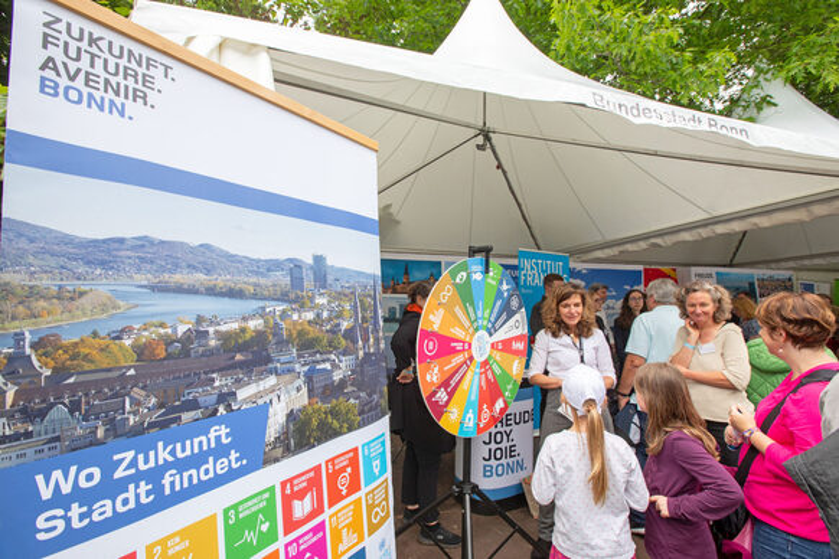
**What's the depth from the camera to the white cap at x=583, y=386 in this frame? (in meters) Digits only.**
2.00

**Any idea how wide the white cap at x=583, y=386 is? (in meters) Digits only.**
0.19

